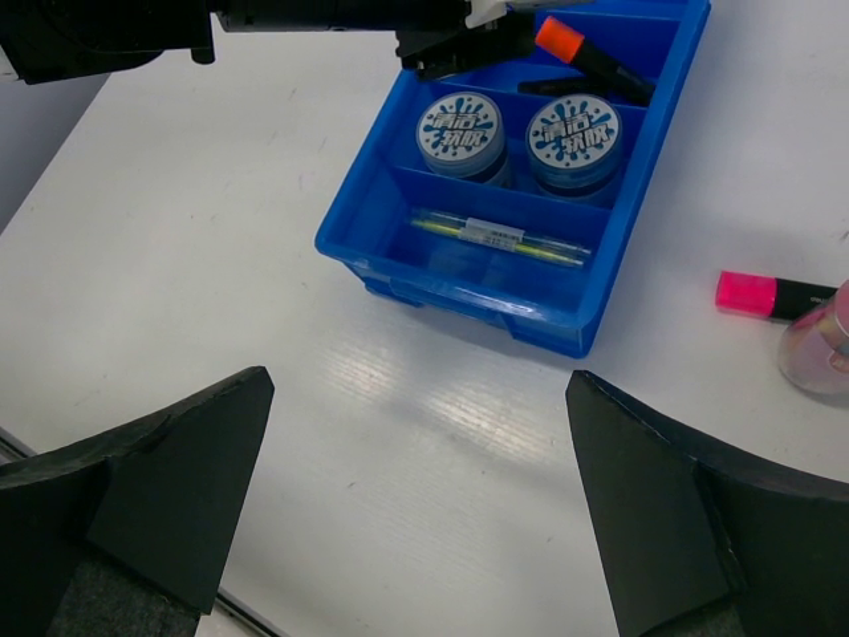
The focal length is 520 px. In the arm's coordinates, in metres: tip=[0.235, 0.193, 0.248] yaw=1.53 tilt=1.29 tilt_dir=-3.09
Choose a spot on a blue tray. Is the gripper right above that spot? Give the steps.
Blue tray: pixel (552, 317)
Spot straight below the gripper: (534, 471)
Offset right in the picture: about 0.028 m
Offset up in the picture: about 0.074 m
Picture right, in the arm's axes = (cos(yaw), sin(yaw)) = (cos(1.53), sin(1.53)) = (0.041, 0.999)
Picture up, in the arm's axes = (-sin(yaw), cos(yaw)) = (-0.999, 0.041)
Move = offset right * picture right + offset up * picture up = 0.028 * (0.041, 0.999) + 0.074 * (-0.999, 0.041) = (-0.073, 0.031) m
New position = tip + move = (0.235, 0.193) + (-0.073, 0.031) = (0.162, 0.224) m
Distance to move = sqrt((-0.073)^2 + 0.031^2) = 0.079 m
Lined up (within 0.02 m)? 0.079 >= 0.02, so no
